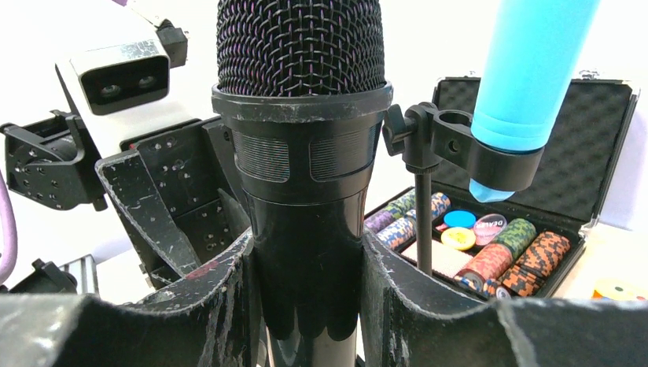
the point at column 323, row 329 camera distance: 11.7 centimetres
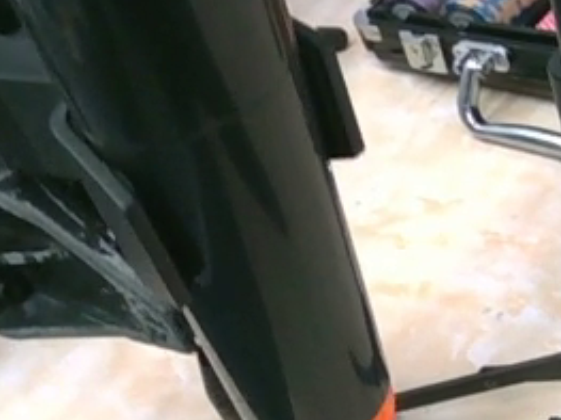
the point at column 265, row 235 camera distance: 15.0 centimetres
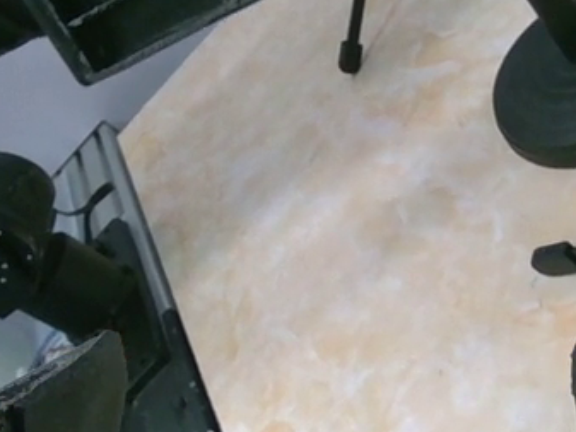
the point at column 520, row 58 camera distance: 37.9 centimetres
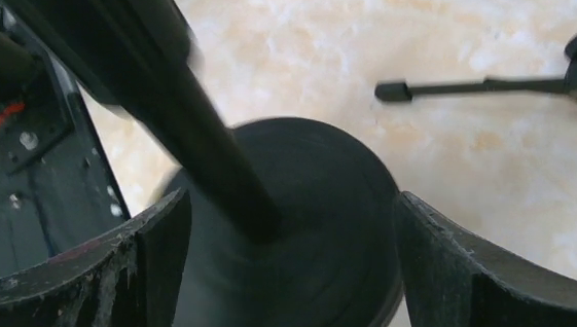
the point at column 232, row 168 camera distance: 13.4 centimetres
